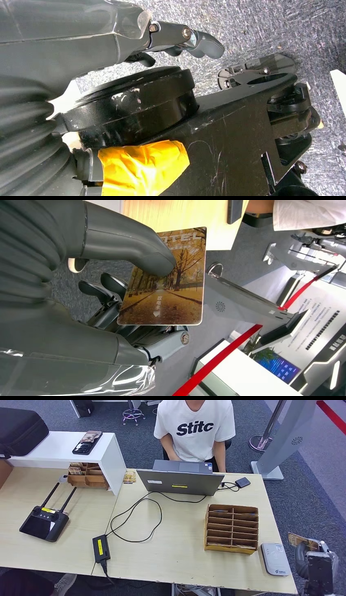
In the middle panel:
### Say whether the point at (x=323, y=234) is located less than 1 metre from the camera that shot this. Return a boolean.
False

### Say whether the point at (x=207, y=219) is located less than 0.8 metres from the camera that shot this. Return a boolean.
True

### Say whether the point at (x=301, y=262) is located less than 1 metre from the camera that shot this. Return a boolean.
False

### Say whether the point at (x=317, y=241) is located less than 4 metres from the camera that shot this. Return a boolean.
True

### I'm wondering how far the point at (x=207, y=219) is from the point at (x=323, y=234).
184.2 centimetres or so.

